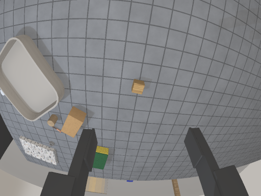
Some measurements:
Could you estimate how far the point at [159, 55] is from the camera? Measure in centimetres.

roughly 28 cm

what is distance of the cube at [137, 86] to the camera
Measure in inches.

roughly 12 in

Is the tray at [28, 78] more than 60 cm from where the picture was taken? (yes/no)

no

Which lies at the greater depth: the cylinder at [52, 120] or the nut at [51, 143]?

the nut

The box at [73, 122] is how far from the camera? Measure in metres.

roughly 0.33 m

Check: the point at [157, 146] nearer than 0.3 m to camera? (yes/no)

no

